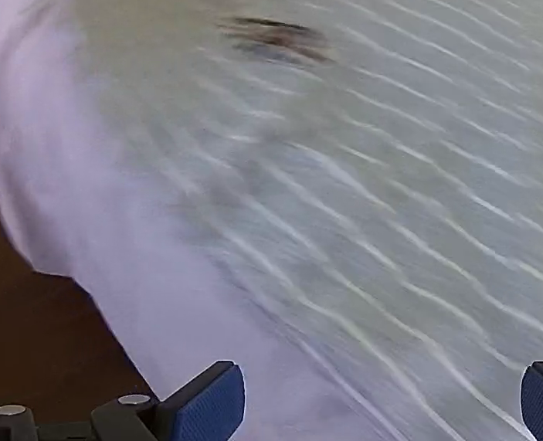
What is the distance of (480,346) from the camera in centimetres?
20.6

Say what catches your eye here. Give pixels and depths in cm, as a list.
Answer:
- white bed [76, 213]: 32.3 cm

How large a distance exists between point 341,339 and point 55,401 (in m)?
0.82

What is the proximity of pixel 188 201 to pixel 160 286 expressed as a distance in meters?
0.04

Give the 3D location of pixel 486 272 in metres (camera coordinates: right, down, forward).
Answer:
(0.087, 0.021, 0.223)

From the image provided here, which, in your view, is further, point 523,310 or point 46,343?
point 46,343

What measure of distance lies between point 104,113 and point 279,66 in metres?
0.10

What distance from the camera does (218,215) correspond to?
10.19 inches

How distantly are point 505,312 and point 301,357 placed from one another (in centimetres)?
8.3

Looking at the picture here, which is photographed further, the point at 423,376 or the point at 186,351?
the point at 186,351

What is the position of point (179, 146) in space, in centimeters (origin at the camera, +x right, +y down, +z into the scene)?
(-4.6, -3.6, 28.2)

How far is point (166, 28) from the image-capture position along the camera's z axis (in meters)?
0.34

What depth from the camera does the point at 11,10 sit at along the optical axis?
0.40 metres

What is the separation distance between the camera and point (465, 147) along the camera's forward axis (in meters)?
0.26

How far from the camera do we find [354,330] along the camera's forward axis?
8.69 inches

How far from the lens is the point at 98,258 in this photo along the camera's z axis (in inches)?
12.51

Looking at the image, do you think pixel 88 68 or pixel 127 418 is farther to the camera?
pixel 88 68

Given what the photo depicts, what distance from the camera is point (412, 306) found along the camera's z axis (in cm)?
22.0
